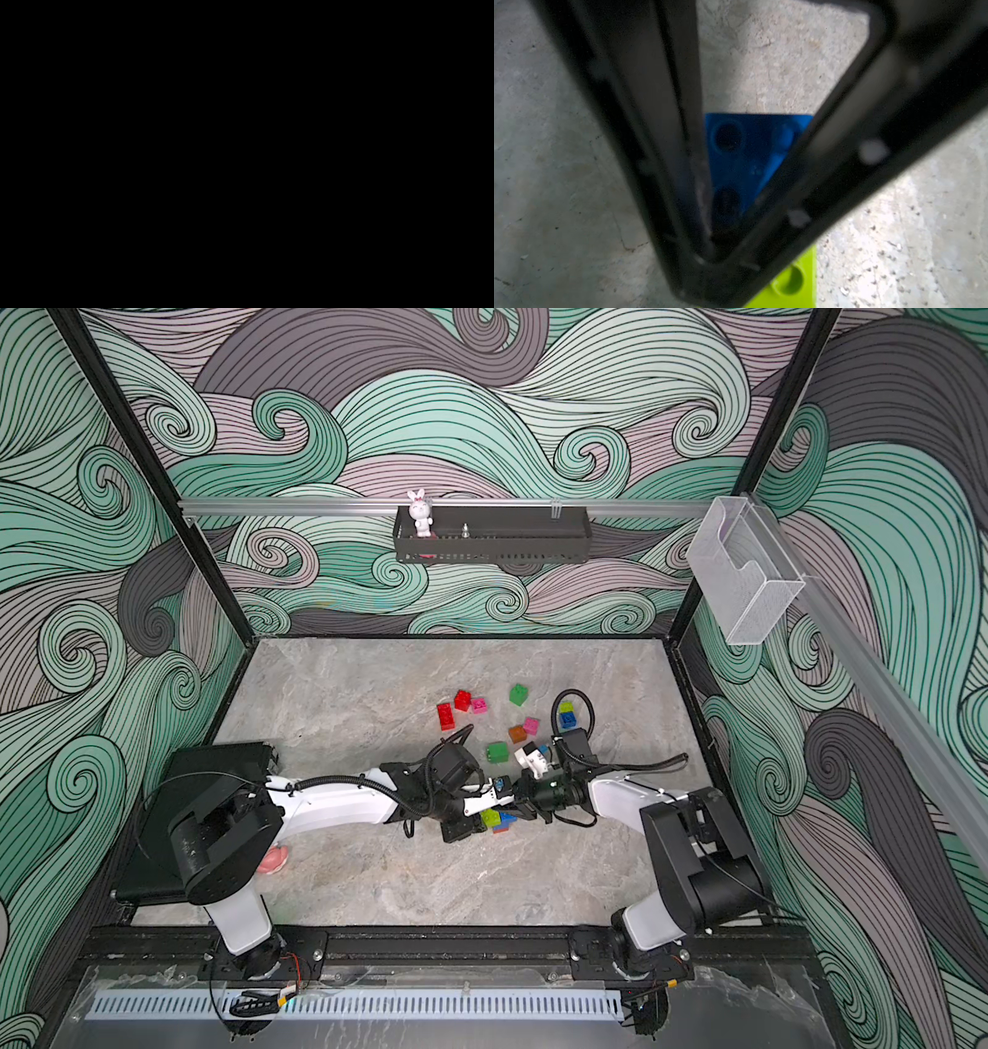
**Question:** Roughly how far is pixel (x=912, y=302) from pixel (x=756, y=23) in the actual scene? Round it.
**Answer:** 6 inches.

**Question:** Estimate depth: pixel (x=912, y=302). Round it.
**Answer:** 5 inches.

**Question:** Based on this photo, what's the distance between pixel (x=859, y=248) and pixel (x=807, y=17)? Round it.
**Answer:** 4 inches.

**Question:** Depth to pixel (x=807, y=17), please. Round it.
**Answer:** 6 inches.

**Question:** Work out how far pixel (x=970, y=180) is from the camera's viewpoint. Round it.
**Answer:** 5 inches.

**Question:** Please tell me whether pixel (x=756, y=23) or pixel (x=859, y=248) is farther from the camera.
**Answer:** Pixel (x=756, y=23).

